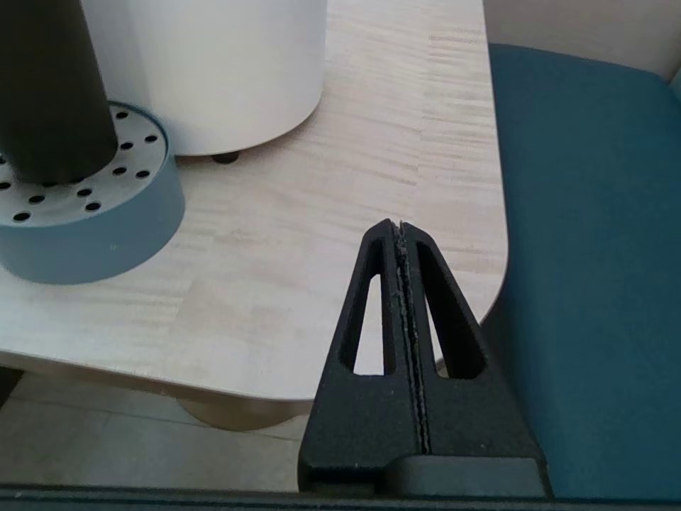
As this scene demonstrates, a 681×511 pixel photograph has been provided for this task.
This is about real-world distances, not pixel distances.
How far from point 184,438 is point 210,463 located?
79mm

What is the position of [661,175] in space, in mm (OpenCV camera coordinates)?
(611, -152, 845)

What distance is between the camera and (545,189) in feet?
2.619

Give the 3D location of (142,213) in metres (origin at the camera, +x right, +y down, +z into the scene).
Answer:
(-0.115, -0.024, 0.268)

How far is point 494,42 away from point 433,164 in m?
1.014

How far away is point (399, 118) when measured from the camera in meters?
0.415

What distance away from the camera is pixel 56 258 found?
0.255 m

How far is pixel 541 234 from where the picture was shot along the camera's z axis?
0.727m

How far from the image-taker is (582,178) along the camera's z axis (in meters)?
0.825

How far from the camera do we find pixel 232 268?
0.291m

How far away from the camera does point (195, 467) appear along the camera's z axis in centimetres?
90.8

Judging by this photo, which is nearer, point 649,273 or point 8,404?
point 649,273

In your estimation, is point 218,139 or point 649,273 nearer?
point 218,139

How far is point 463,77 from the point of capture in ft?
1.550

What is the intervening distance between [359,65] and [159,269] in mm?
302

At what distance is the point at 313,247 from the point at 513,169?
638 mm

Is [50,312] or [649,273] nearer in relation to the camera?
[50,312]
